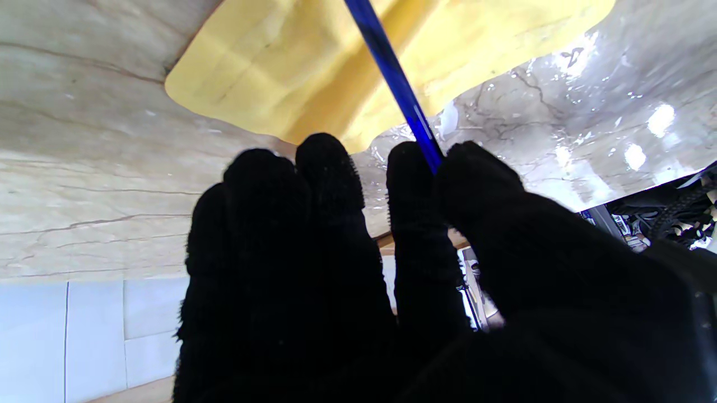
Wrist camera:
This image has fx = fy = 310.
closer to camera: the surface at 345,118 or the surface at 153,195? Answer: The surface at 345,118.
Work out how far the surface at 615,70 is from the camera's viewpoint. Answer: 18.4 cm.
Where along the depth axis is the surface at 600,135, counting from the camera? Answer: 28.0 cm.
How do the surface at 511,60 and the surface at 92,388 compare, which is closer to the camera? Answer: The surface at 511,60.
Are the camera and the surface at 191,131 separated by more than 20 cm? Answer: No.
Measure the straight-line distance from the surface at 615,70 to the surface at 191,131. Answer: 24.3 cm.
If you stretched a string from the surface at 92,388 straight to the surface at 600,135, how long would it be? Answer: 54.1 cm.
